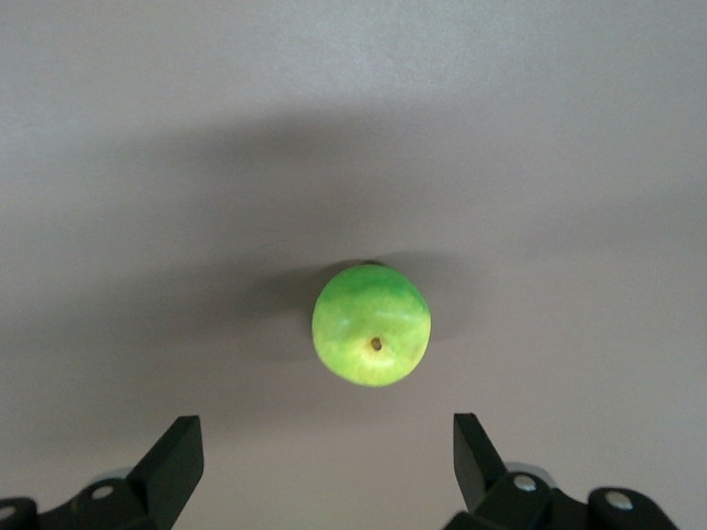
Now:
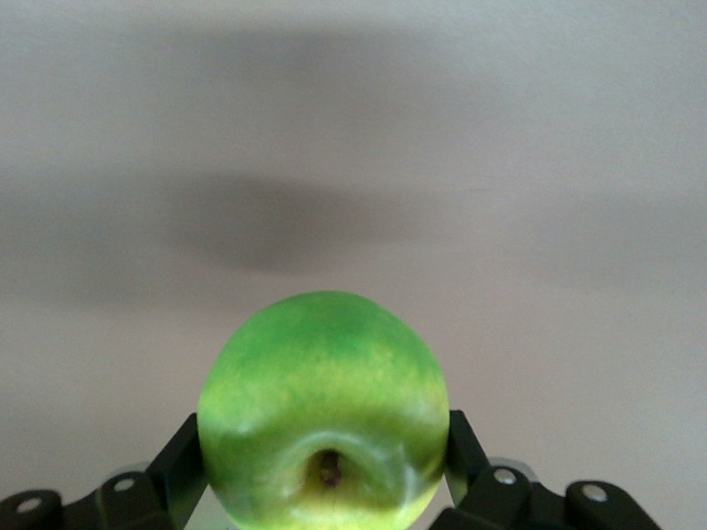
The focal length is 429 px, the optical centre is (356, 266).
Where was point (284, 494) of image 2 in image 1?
moved
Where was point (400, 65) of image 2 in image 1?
[142, 146]
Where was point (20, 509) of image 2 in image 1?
on the gripper
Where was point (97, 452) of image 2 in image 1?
out of view
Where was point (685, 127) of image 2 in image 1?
[433, 147]
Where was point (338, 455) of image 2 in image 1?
moved
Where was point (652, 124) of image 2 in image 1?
[401, 150]
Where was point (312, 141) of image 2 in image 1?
[86, 234]
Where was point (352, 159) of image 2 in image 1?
[131, 242]
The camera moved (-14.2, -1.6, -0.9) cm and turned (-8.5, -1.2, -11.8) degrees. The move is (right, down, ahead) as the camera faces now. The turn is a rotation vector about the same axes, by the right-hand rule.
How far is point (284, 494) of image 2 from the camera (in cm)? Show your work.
Match in image 1: it moved, so can't triangulate
Depth ≈ 12.2 cm
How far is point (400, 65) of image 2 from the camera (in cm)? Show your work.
Match in image 1: (142, 146)
Lens distortion: small
Without the rotation = (142, 146) rotated by (8.5, 1.2, 11.8) degrees = (177, 32)
Shift in x = 177 − 400 = -223 px
Pixels from centre = 177 − 356 = -179 px
Depth = (focal length × move right − pixels from centre × move ahead) / shift = (429 × (-14.2) − (-179) × (-0.9)) / (-223) = (-6091.8 − 161.1) / (-223) = -6252.9 / (-223) = 28.0 cm
